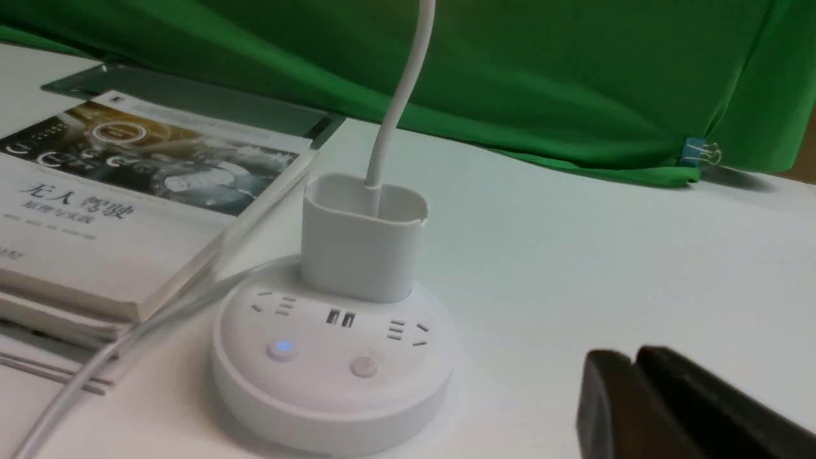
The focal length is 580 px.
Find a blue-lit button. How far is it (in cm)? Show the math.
Location: (282, 349)
Endpoints: (266, 350), (298, 350)
Size in pixels = 298 - 266 = 32 px
Actual size ≈ 1.5 cm
Distance = focal length × actual size / size in pixels = 580 × 1.5 / 32 = 27.2 cm
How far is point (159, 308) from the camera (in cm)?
31.5
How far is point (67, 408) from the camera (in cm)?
28.0
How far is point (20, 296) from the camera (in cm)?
30.2
